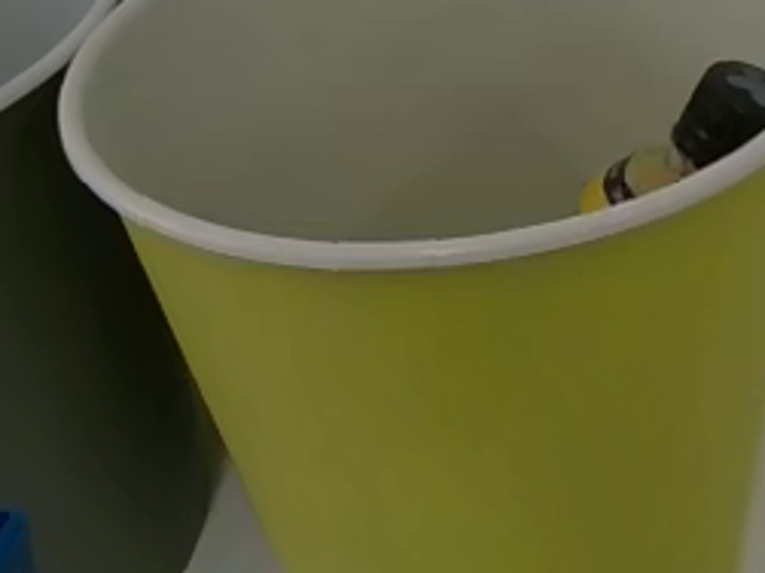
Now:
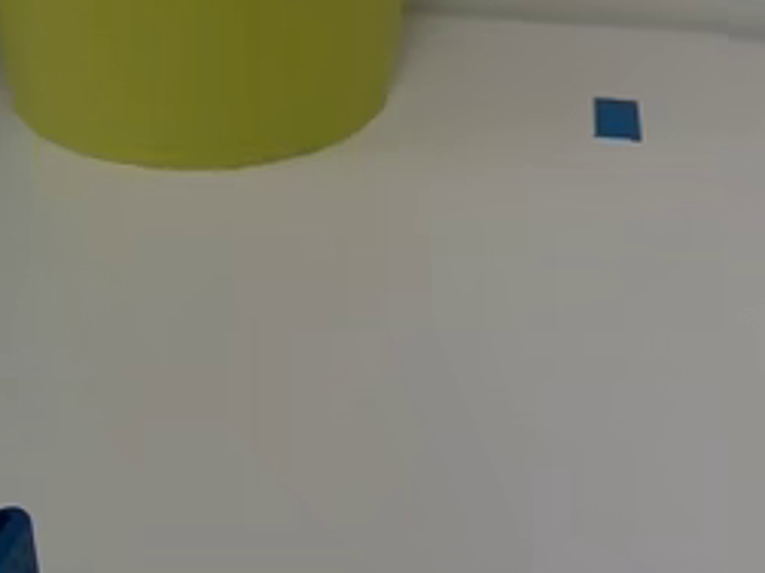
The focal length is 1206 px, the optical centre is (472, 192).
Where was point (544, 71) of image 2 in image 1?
out of view
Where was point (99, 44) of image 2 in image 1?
out of view
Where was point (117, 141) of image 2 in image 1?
out of view
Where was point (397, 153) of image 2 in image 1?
out of view
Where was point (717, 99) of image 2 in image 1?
out of view
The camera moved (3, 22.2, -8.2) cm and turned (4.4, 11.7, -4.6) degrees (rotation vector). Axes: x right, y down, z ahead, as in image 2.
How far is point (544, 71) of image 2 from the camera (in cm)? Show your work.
Match in image 1: out of view, so can't triangulate
Estimated depth ≈ 55.4 cm
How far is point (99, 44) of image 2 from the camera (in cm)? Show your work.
Match in image 1: out of view, so can't triangulate
Estimated depth ≈ 42.1 cm
